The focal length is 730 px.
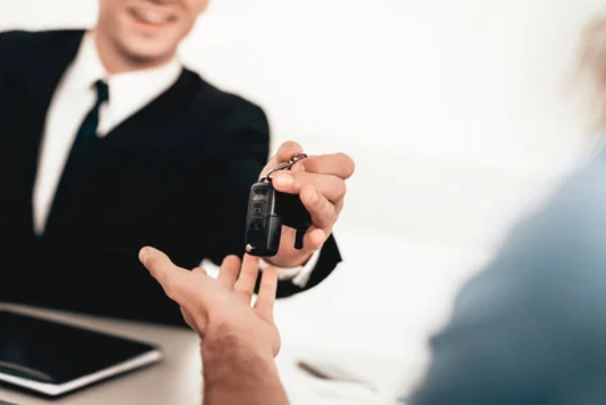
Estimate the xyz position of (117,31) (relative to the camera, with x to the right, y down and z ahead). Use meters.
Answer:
(-0.30, -0.28, 1.16)

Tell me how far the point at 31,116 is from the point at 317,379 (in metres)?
0.63

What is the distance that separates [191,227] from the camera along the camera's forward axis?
1.13 meters

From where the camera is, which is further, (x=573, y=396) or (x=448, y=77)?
(x=448, y=77)

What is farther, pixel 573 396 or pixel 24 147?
pixel 24 147

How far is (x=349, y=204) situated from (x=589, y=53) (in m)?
0.45

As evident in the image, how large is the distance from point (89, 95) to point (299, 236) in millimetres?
521

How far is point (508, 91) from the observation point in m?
1.14

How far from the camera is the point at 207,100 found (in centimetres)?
116

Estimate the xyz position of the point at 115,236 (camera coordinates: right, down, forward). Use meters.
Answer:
(-0.30, 0.05, 1.15)

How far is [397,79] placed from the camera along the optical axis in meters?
1.14

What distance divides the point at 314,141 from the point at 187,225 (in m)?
0.24

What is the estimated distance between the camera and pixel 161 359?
3.21 ft

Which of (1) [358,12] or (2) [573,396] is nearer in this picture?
(2) [573,396]

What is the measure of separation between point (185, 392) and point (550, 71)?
729mm

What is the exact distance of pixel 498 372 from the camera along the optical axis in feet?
1.18

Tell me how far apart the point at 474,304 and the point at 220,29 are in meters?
0.87

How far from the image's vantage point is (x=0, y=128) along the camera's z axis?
1.19 m

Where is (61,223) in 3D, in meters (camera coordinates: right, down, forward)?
(-0.39, 0.03, 1.17)

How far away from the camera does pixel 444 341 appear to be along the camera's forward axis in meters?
0.39

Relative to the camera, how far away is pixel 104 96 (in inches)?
46.1
